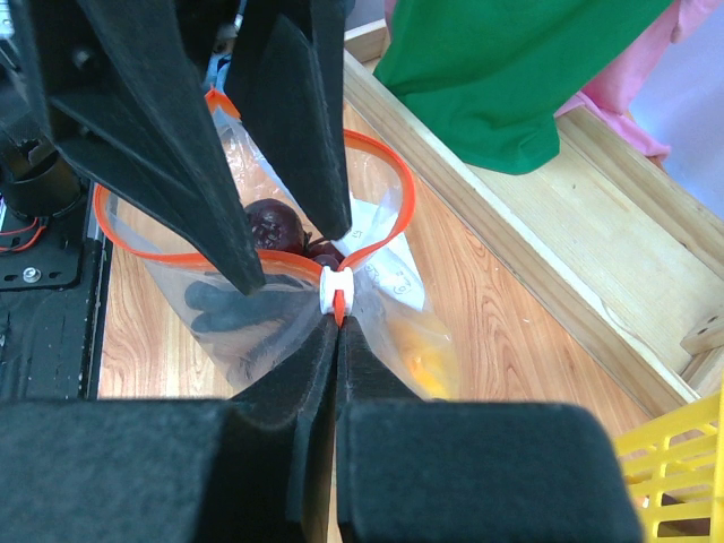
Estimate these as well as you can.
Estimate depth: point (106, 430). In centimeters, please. 3.2 cm.
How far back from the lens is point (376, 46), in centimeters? 58.2 cm.
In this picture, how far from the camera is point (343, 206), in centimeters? 15.9 cm.
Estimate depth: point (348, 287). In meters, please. 0.141 m.
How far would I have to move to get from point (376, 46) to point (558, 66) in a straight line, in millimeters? 234 mm.
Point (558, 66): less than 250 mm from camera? Nope.
